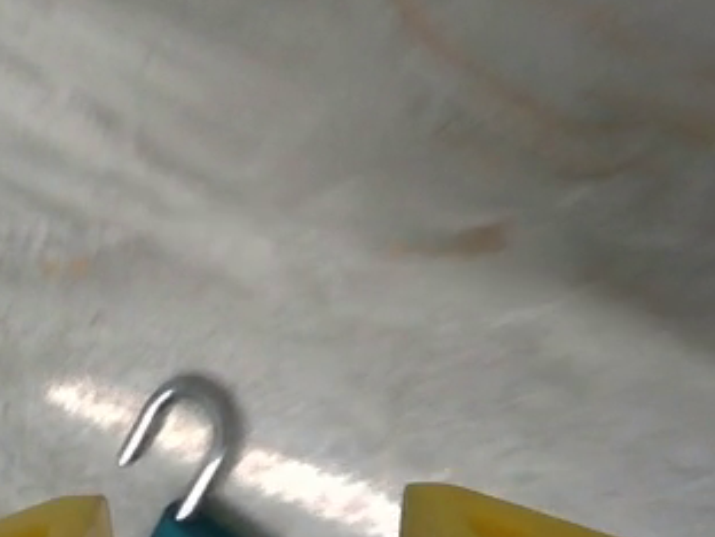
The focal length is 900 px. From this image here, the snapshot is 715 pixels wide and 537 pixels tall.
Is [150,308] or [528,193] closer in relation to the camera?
[528,193]

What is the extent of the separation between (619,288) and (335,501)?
0.218ft

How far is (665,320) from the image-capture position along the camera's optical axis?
0.16 m

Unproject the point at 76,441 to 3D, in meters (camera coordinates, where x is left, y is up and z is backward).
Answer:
(0.060, -0.037, -0.190)

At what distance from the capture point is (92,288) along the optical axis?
0.604ft

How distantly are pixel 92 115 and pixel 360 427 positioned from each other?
0.08 metres

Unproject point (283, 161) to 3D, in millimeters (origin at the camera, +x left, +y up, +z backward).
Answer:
(14, 20, -170)

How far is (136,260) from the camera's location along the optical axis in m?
0.18

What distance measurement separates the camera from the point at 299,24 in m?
0.17

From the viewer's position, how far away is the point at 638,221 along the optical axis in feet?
0.51

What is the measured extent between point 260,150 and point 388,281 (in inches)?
1.37

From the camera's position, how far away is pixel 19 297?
189 millimetres

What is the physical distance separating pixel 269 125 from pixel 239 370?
49mm

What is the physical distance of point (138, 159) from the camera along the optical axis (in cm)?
17.7

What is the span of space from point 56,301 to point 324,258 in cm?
6.1

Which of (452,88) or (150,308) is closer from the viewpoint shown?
(452,88)

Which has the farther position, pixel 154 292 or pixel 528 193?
pixel 154 292

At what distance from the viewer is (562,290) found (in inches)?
6.31

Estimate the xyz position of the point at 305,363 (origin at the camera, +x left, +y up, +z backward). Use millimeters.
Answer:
(10, -18, -174)

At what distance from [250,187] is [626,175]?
0.07 metres

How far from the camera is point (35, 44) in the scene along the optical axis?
0.18m
